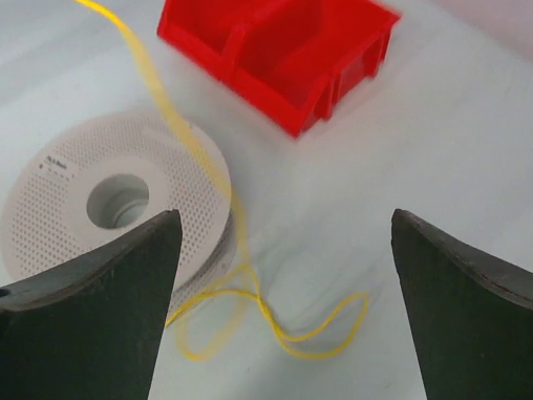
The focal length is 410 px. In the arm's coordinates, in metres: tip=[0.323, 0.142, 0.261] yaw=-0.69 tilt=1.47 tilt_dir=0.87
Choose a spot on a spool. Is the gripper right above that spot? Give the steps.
Spool: at (61, 205)
Going straight down, the gripper lands at: (285, 348)
Gap right in the image ~ -0.197 m
Gap up in the image ~ 0.106 m
Image right, in the arm's axes = (cos(yaw), sin(yaw)) = (cos(-0.69), sin(-0.69)) = (0.771, -0.637)
Image up, in the arm's axes = (-sin(yaw), cos(yaw)) = (0.637, 0.771)
Move = gap right * image right + gap up * image up = -0.197 * (0.771, -0.637) + 0.106 * (0.637, 0.771) = (-0.084, 0.207) m
Goal = tip + move = (0.323, 0.142) + (-0.084, 0.207) = (0.239, 0.349) m
Distance to move = sqrt((-0.084)**2 + 0.207**2) = 0.223 m
Lined up (within 0.02 m)? 0.223 >= 0.02, so no
